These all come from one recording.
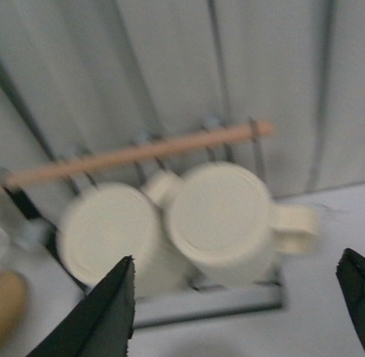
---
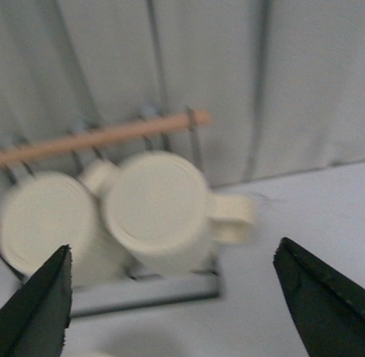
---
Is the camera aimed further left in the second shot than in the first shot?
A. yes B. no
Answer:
B
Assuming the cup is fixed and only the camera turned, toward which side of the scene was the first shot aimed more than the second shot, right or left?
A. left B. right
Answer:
A
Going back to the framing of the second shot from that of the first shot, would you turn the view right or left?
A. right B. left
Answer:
A
